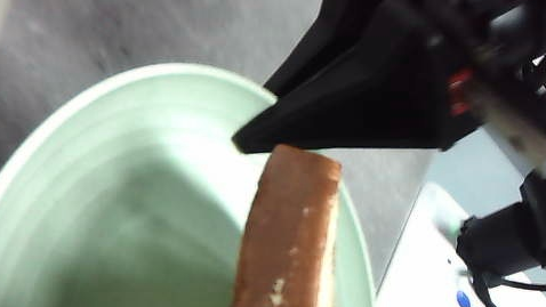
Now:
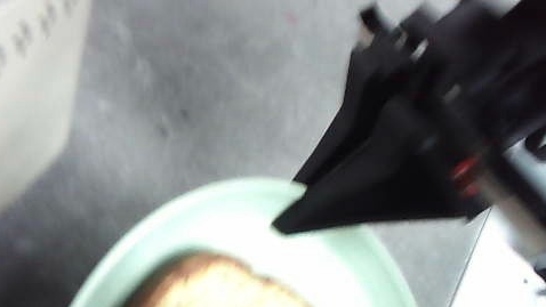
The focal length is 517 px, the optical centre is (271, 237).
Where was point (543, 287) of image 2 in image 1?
[463, 268]
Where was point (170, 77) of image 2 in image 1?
[111, 11]
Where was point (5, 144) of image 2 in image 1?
out of view
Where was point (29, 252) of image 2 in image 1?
out of view
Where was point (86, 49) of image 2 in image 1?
out of view
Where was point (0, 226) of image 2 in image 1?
out of view
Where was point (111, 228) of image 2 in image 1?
hidden
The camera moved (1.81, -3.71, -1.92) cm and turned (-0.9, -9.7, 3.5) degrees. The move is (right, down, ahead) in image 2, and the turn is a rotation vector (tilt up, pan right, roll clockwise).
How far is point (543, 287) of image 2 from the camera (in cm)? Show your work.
In image 1: (463, 268)
Lens distortion: small
Without the rotation = (463, 268) rotated by (0.9, 9.7, -3.5) degrees = (572, 247)
Parallax in y = 247 − 287 = -40 px
Pixels from centre = 247 − 237 = 10 px
Depth = (focal length × move down − pixels from centre × move ahead) / parallax = (517 × (-3.71) − 10 × (-1.92)) / (-40) = (-1918.07 − (-19.2)) / (-40) = -1898.87 / (-40) = 47.5 cm
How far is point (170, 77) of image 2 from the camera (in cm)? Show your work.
In image 1: (111, 11)
Lens distortion: small
Without the rotation = (111, 11) rotated by (0.9, 9.7, -3.5) degrees = (189, 18)
Parallax in y = 18 − 77 = -59 px
Pixels from centre = 18 − 237 = -219 px
Depth = (focal length × move down − pixels from centre × move ahead) / parallax = (517 × (-3.71) − (-219) × (-1.92)) / (-59) = (-1918.07 − 420.48) / (-59) = -2338.55 / (-59) = 39.6 cm
